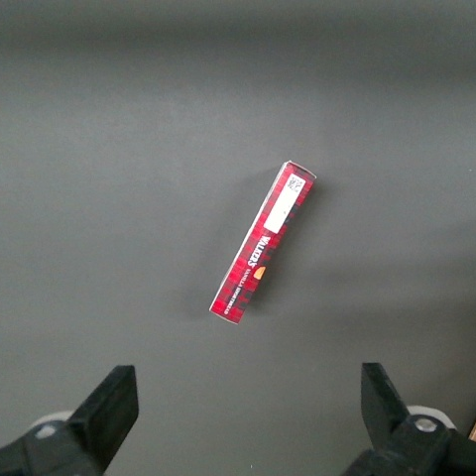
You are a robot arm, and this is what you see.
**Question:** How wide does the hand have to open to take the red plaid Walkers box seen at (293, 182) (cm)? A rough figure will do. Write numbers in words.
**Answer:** Four centimetres

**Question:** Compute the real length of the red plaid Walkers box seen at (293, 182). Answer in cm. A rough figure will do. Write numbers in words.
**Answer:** Twenty-two centimetres

